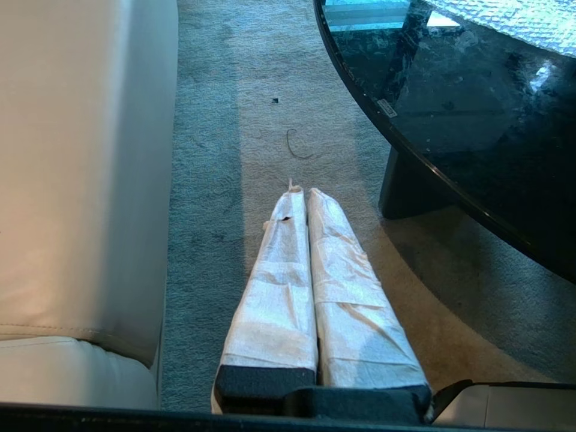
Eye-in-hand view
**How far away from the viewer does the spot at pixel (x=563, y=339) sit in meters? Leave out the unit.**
0.788

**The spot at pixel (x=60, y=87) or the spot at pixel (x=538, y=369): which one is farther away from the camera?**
spot at pixel (x=538, y=369)

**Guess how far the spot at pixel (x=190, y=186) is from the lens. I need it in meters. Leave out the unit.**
0.894

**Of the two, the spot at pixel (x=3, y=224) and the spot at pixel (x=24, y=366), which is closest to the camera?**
spot at pixel (x=24, y=366)

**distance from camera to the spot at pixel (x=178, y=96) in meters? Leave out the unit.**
1.036

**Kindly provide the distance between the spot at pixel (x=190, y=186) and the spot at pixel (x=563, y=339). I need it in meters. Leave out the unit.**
0.838

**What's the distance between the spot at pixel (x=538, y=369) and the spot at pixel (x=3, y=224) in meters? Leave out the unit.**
0.882

